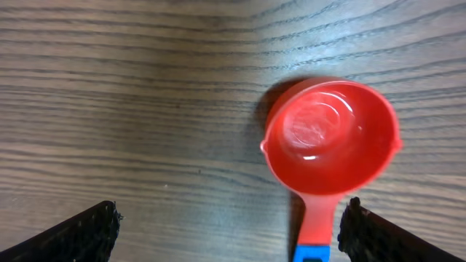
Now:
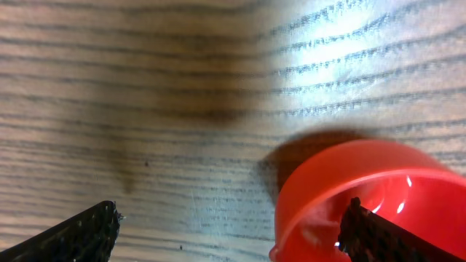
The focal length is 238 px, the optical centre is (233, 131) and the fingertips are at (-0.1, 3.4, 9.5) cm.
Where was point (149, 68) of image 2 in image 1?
[183, 38]
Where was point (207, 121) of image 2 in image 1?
[220, 74]
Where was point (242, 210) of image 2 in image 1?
[243, 141]
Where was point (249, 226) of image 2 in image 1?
[248, 153]
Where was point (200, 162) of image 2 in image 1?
[215, 104]
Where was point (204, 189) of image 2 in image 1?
[217, 125]
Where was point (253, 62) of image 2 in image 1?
[250, 34]
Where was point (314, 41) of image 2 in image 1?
[289, 19]
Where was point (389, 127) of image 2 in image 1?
[341, 77]
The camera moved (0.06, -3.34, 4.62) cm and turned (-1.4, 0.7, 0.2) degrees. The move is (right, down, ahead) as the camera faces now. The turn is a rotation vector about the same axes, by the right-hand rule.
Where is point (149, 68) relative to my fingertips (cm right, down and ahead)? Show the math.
Match in image 1: (183, 38)
Lens distortion: small
Corrected for the turn = (183, 38) rotated by (1.4, -0.7, -0.2) degrees = (179, 31)
Disparity in y = 31 − 68 = -37 px
Pixels from centre = 31 − 131 = -100 px
Depth = (focal length × move down − pixels from centre × move ahead) / disparity = (238 × (-3.34) − (-100) × 4.62) / (-37) = (-794.92 − (-462)) / (-37) = -332.92 / (-37) = 9.0 cm
Right of the camera = (x − centre x) × depth / focal length = (149 − 233) × 9.0 / 238 = -3.2 cm
Down from the camera = (y − centre y) × depth / focal length = (68 − 131) × 9.0 / 238 = -2.4 cm
Offset = (right, down, depth) − fingertips = (-3.2, -2.4, 9.0) − (-0.1, 3.4, 9.5) = (-3.1, -5.8, -0.5) cm
Between the fingers? no
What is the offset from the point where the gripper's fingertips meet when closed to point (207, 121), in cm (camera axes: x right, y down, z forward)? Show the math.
Match in image 1: (220, 74)
Lens distortion: small
Corrected for the turn = (220, 74) rotated by (1.4, -0.7, -0.2) degrees = (217, 68)
Disparity in y = 68 − 121 = -53 px
Pixels from centre = 68 − 131 = -63 px
Depth = (focal length × move down − pixels from centre × move ahead) / disparity = (238 × (-3.34) − (-63) × 4.62) / (-53) = (-794.92 − (-291.06)) / (-53) = -503.86 / (-53) = 9.5 cm
Right of the camera = (x − centre x) × depth / focal length = (207 − 233) × 9.5 / 238 = -1.0 cm
Down from the camera = (y − centre y) × depth / focal length = (121 − 131) × 9.5 / 238 = -0.4 cm
Offset = (right, down, depth) − fingertips = (-1.0, -0.4, 9.5) − (-0.1, 3.4, 9.5) = (-0.9, -3.8, 0.0) cm
Between the fingers? no
